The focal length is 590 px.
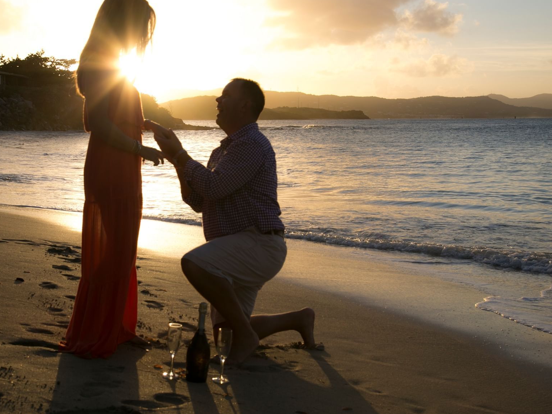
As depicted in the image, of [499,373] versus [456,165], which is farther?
[456,165]

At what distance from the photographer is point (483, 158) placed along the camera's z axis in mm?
30629

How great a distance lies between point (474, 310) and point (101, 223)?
358cm

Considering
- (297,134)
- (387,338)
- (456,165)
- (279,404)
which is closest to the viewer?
(279,404)

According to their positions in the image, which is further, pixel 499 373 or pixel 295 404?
pixel 499 373

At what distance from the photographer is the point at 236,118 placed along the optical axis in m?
3.49

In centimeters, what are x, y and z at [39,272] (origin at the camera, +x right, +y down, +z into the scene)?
(-207, 57, 511)

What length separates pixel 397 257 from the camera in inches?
321

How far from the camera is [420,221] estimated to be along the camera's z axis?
36.7 ft

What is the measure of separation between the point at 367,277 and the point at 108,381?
420cm

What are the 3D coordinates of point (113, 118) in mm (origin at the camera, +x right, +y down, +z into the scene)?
(-924, -504, 3327)

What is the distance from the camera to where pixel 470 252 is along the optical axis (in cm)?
832

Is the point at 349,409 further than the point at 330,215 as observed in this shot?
No

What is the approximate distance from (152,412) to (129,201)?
1.25 metres

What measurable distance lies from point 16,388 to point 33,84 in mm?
79701

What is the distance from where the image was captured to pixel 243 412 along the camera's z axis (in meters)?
2.80

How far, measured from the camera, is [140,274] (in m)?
5.71

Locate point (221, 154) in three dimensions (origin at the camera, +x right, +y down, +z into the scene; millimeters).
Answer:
(-334, -320, 3590)

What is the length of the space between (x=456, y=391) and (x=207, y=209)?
179cm

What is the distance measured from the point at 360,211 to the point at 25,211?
6.57m

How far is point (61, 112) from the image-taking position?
68088mm

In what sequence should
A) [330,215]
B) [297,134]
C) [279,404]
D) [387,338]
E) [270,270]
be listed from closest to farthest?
[279,404]
[270,270]
[387,338]
[330,215]
[297,134]

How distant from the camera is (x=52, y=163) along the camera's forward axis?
2267 centimetres
